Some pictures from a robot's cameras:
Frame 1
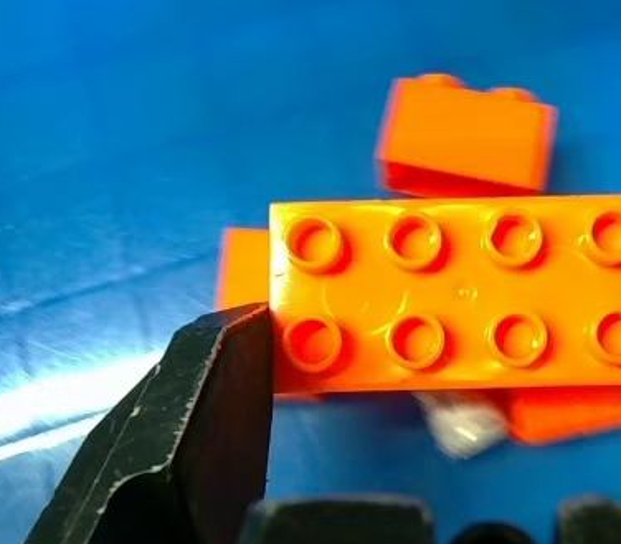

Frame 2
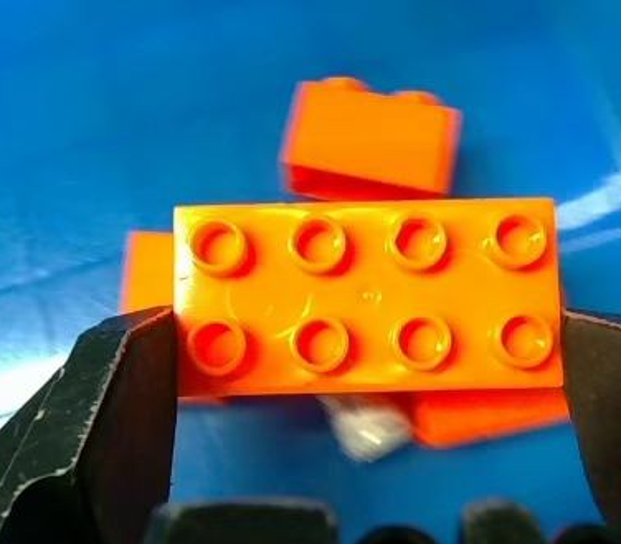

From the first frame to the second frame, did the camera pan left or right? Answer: Right.
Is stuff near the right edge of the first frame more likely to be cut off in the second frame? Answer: No.
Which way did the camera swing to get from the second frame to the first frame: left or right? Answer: Left.
